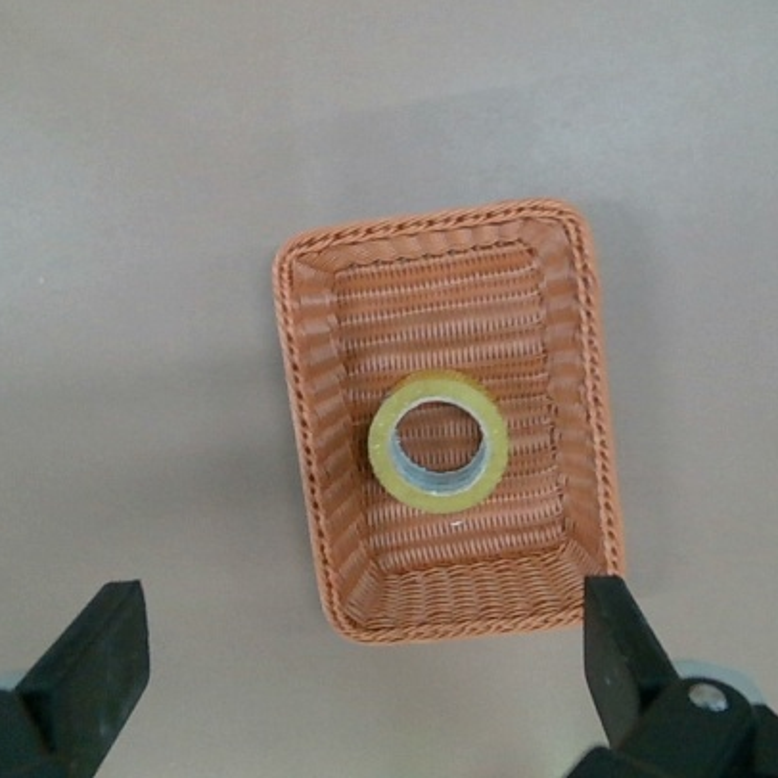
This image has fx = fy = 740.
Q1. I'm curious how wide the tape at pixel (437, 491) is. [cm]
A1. Something like 11.2 centimeters.

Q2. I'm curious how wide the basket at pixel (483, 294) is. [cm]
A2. Something like 24.5 centimeters.

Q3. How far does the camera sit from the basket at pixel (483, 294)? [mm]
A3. 613 millimeters from the camera.

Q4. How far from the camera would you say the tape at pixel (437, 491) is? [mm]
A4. 609 millimeters from the camera.

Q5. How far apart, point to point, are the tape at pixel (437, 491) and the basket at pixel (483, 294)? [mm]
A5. It's about 166 millimeters.

